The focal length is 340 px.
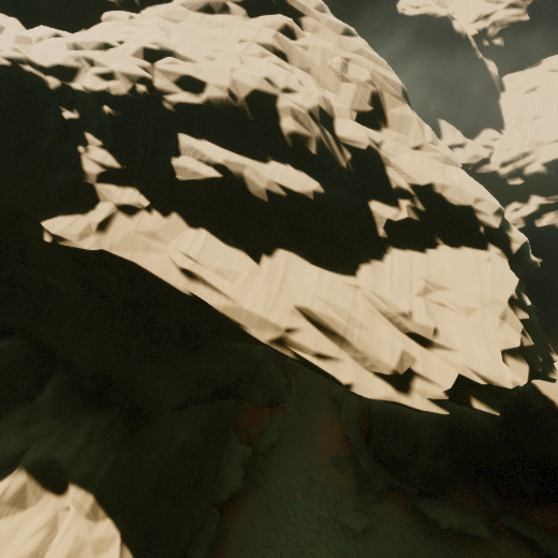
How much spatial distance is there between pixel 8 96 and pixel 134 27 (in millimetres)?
5722

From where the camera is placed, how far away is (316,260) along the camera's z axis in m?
13.1

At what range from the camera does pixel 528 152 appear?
47.3 metres

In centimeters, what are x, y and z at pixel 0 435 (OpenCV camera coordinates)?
(-985, 552, 1302)

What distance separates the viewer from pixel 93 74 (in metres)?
13.3

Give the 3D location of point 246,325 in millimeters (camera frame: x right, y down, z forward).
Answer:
(-1058, 1536, 11606)

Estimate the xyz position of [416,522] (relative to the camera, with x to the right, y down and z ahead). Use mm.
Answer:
(8630, 15070, 21430)

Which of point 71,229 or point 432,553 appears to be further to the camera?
point 432,553

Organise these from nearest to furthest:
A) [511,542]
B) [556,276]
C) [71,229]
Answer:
[71,229] → [511,542] → [556,276]

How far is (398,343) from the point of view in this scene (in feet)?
37.3

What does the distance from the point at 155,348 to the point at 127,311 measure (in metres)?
2.03

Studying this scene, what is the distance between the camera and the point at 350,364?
1135cm

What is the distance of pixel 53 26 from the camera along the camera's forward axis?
52.5 ft

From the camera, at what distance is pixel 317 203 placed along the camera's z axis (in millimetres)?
13326

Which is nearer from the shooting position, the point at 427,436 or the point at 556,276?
the point at 427,436

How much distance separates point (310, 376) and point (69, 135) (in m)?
27.3

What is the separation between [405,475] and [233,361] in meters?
15.1

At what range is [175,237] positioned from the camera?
42.7 ft

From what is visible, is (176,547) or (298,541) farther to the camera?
(298,541)

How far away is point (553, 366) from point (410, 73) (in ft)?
186

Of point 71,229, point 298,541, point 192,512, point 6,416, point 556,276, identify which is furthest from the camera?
point 556,276

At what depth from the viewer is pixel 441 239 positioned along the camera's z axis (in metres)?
15.0

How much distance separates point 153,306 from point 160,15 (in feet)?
46.8
